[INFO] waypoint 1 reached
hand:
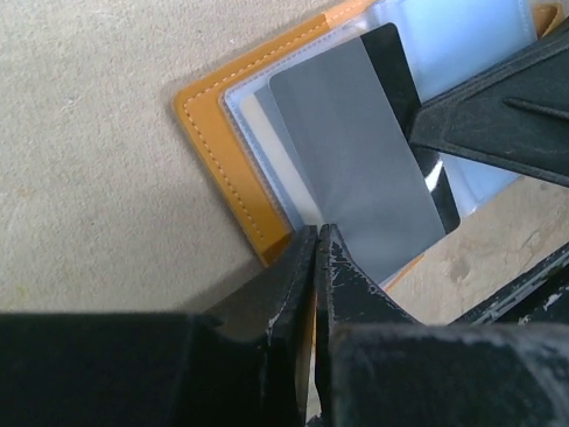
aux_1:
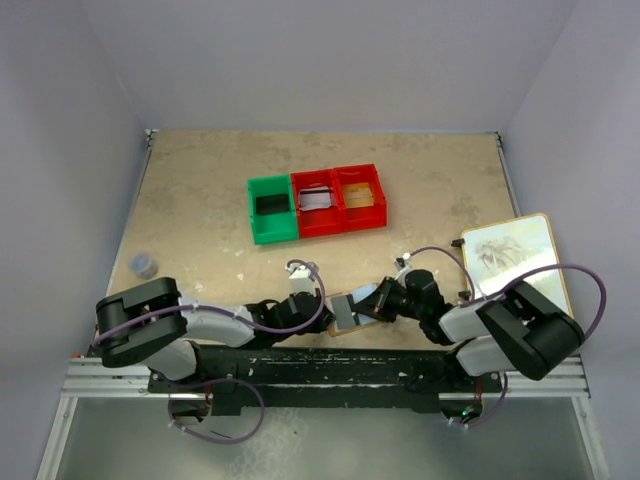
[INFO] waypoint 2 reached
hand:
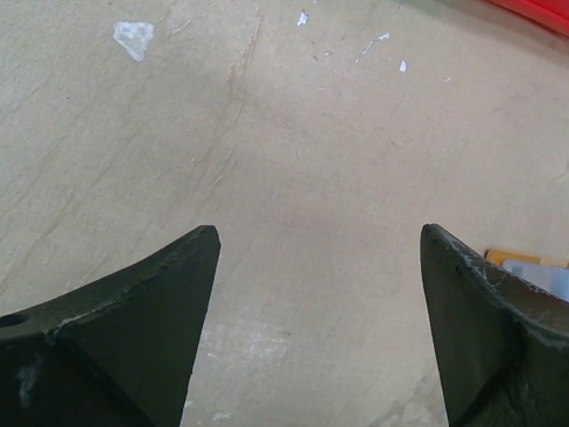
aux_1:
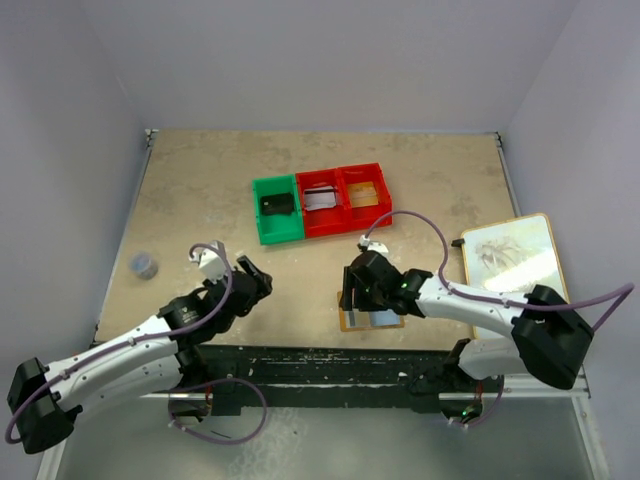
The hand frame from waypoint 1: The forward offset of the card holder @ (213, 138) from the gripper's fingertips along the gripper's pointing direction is 0.012 metres.
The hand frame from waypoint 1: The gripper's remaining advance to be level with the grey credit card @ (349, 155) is 0.024 metres.
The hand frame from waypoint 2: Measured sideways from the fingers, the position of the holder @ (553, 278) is 0.179 metres to the right.
